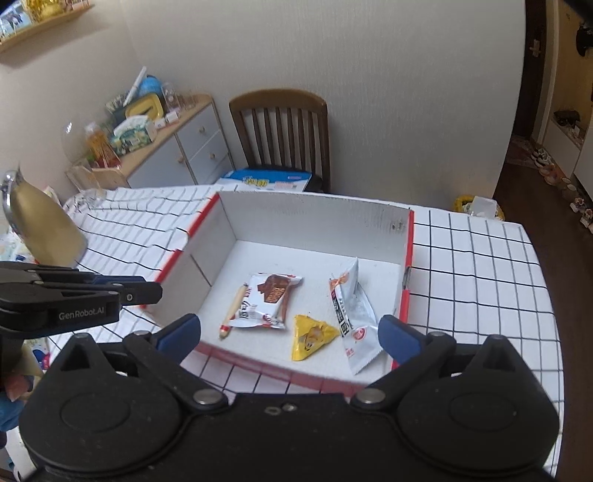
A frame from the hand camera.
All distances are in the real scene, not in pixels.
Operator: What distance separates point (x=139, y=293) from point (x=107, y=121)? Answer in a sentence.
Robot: distance from point (x=139, y=293) to point (x=107, y=121) is roughly 987 millimeters
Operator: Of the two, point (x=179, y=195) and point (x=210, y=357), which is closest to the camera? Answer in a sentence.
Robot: Of the two, point (x=179, y=195) and point (x=210, y=357), the one nearest the camera is point (x=210, y=357).
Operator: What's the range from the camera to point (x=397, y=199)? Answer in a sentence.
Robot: Point (x=397, y=199) sits 1198 millimeters from the camera.
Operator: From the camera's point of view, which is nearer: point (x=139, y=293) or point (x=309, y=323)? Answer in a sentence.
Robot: Of point (x=139, y=293) and point (x=309, y=323), nearest the camera position is point (x=139, y=293).
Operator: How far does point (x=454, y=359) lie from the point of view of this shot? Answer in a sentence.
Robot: The range from the camera to point (x=454, y=359) is 76 millimeters.
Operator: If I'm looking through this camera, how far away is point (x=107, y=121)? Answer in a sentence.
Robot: Seen from the camera, point (x=107, y=121) lies at a depth of 785 millimeters.
